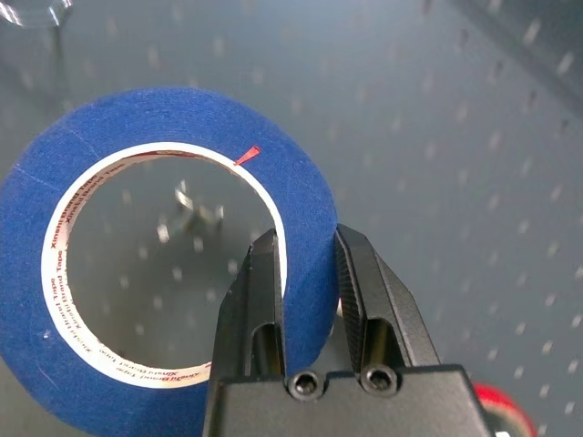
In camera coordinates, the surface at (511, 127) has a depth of 231 millimeters.
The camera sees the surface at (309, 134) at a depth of 236 millimeters.
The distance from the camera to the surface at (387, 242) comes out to 250 millimeters.
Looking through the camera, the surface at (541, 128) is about 231 millimeters away.
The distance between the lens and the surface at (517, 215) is 245 millimeters.
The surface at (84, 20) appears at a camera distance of 214 millimeters.
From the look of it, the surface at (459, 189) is 240 millimeters from the camera.
